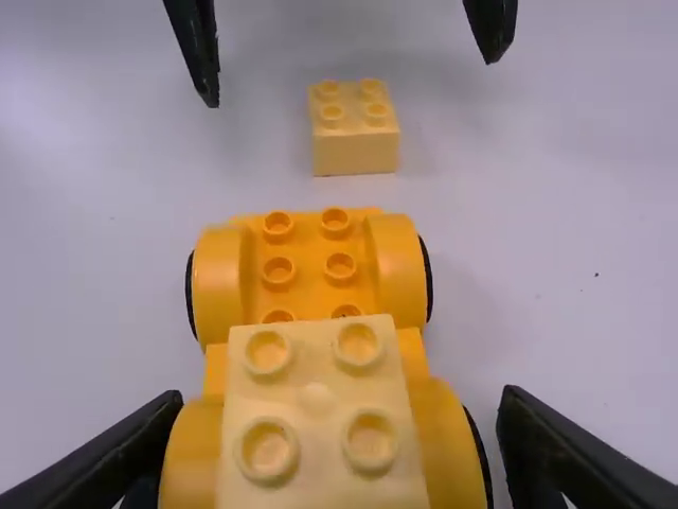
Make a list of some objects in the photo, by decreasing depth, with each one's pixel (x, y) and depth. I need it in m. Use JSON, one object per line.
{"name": "yellow toy block", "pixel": [356, 128], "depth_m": 0.151}
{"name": "yellow toy block", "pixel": [277, 266], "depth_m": 0.109}
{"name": "yellow toy block", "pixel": [319, 414], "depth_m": 0.067}

